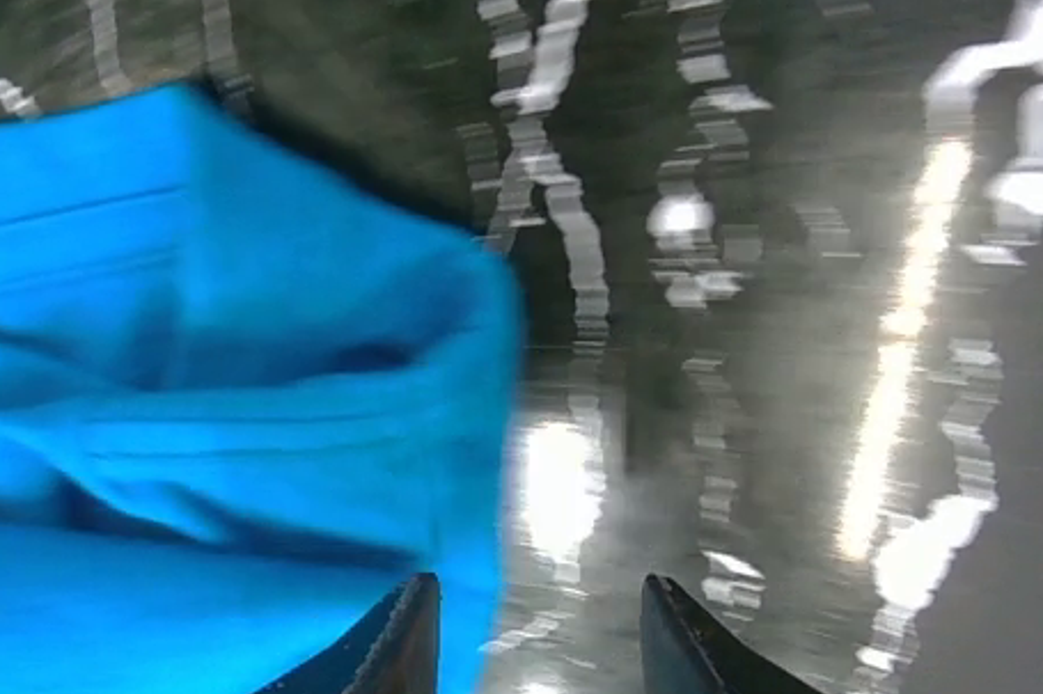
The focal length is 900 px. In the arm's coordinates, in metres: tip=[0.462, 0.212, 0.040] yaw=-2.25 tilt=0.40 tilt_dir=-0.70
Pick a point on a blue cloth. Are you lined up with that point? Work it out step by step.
Blue cloth: at (143, 344)
Going straight down, the gripper lands at: (537, 518)
Gap right in the picture: about -0.064 m
Gap up in the picture: about 0.040 m
Picture right, in the arm's axes = (cos(yaw), sin(yaw)) = (cos(-2.25), sin(-2.25)) = (-0.628, -0.778)
Picture up, in the arm's axes = (-sin(yaw), cos(yaw)) = (0.778, -0.628)
Move = gap right * picture right + gap up * picture up = -0.064 * (-0.628, -0.778) + 0.040 * (0.778, -0.628) = (0.071, 0.025) m
New position = tip + move = (0.462, 0.212) + (0.071, 0.025) = (0.533, 0.237) m
Distance to move = sqrt(0.071^2 + 0.025^2) = 0.075 m
Lined up (within 0.02 m)? 0.075 >= 0.02, so no
